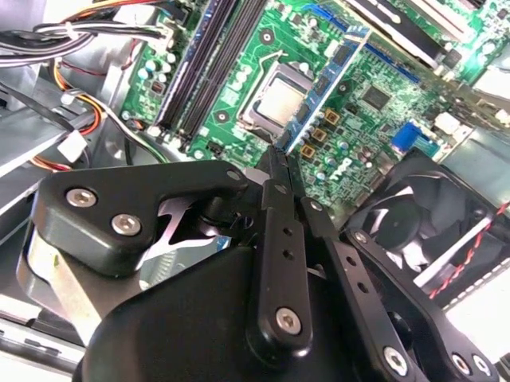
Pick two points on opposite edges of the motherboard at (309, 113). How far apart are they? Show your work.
True size ≈ 29.1 cm
Edge pixels: (123, 113), (504, 113)
Apparent size = 504 - 123 = 381 px
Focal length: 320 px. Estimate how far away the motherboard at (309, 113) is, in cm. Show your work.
Distance = focal length * true size / apparent size = 320 * 29.1 / 381 = 24.4 cm
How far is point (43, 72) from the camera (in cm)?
24.3
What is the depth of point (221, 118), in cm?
28.0
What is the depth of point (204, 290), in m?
0.072
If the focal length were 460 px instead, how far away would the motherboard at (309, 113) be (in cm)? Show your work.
Distance = focal length * true size / apparent size = 460 * 29.1 / 381 = 35.1 cm
